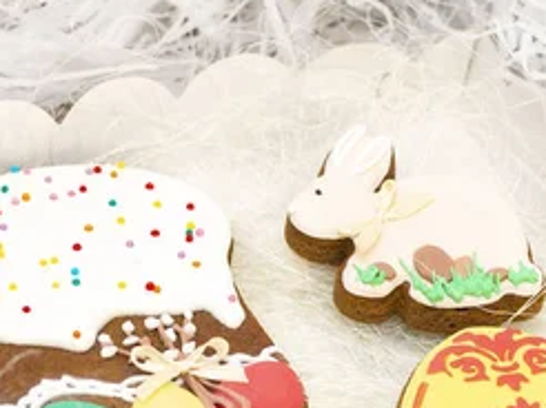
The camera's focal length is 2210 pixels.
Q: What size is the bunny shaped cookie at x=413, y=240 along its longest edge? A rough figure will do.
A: Estimated 70 millimeters.
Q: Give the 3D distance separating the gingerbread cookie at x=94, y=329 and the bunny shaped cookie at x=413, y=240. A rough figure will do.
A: roughly 91 millimeters
